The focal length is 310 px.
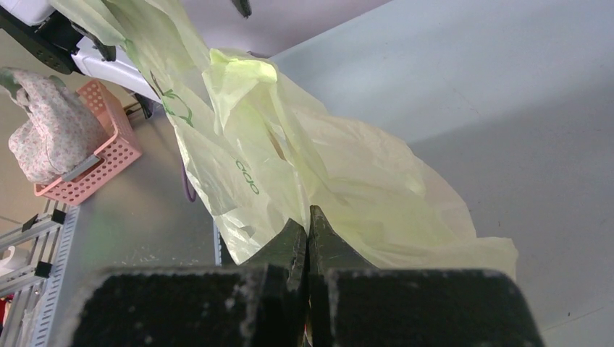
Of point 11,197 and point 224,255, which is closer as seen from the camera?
point 224,255

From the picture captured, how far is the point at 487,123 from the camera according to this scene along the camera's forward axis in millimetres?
472

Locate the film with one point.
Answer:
(340,173)

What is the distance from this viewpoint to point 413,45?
609 mm

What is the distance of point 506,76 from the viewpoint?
503 mm

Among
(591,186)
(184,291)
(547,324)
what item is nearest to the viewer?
(184,291)

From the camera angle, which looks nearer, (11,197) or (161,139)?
(161,139)

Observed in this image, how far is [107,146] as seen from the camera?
643 mm

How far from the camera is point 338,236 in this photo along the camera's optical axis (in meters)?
0.101

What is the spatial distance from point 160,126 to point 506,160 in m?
0.719

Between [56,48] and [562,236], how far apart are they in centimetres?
71.3

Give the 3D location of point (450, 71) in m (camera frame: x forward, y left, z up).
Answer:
(0.546, -0.249, 0.183)

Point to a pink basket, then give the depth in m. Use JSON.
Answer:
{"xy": [87, 170], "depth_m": 0.652}

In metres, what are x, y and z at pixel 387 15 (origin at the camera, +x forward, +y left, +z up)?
(0.685, -0.171, 0.353)

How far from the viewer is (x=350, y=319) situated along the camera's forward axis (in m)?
0.032

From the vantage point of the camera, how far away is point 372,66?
61.8 cm

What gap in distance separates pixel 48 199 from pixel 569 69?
1.077 metres

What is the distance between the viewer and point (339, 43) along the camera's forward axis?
0.690 m

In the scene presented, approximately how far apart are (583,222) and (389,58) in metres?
0.415
